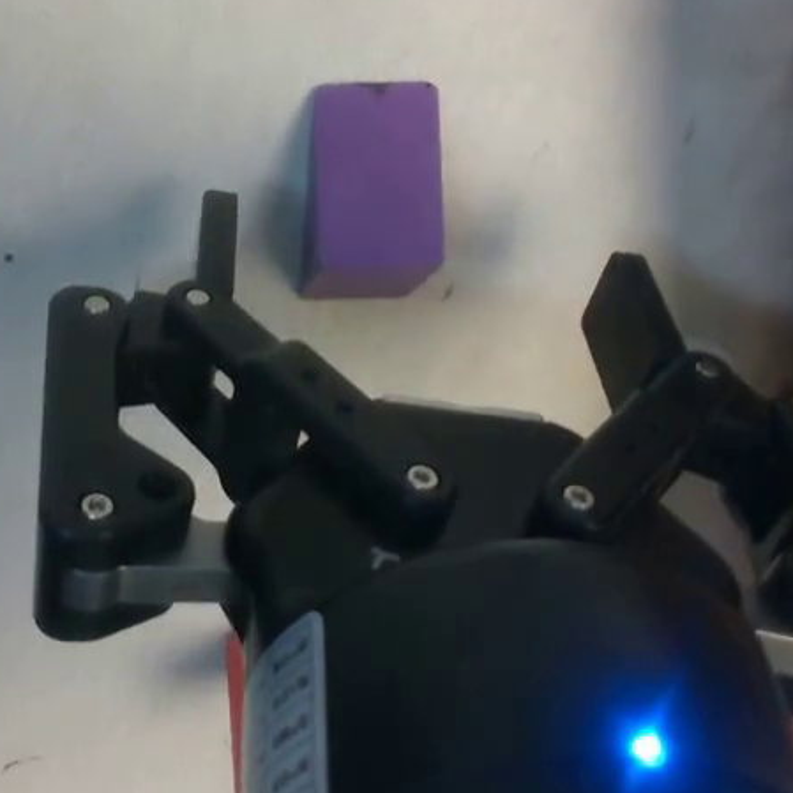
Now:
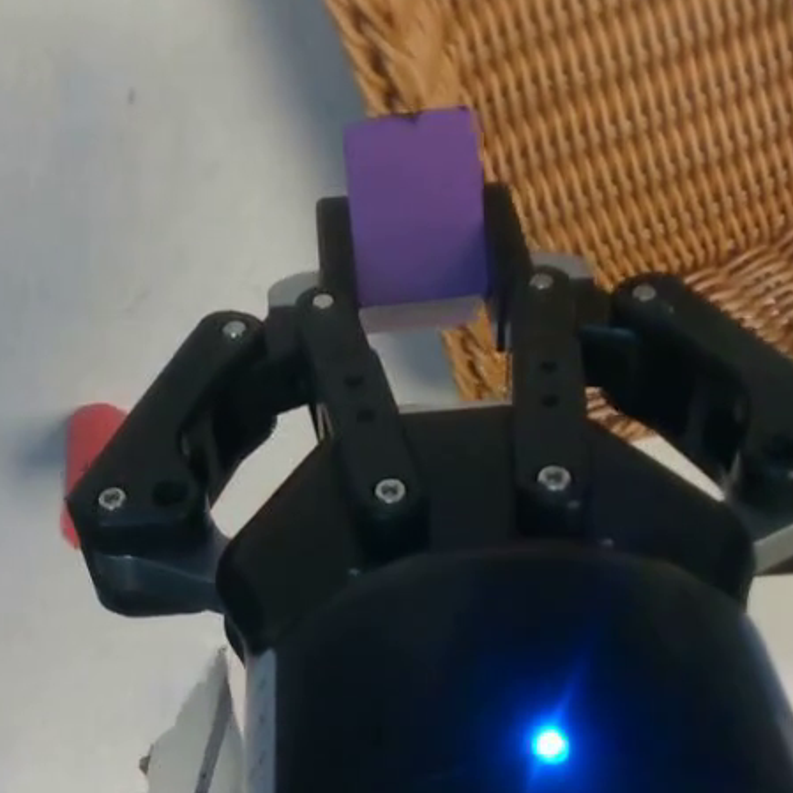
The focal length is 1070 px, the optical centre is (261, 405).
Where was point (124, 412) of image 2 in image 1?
hidden
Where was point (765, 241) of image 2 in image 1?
out of view
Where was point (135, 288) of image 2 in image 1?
hidden
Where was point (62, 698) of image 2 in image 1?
out of view
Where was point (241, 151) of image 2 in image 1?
[567, 360]
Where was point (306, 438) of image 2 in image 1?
hidden
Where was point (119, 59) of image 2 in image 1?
[461, 237]
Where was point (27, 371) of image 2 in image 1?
hidden
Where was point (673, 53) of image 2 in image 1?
out of view
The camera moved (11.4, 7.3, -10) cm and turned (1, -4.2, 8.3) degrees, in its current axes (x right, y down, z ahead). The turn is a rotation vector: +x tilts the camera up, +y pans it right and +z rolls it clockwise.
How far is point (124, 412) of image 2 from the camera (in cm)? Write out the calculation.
Match in image 1: hidden, so can't triangulate
Depth ≈ 46.5 cm
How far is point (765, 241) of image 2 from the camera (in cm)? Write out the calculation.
Match in image 1: out of view, so can't triangulate
Depth ≈ 43.3 cm
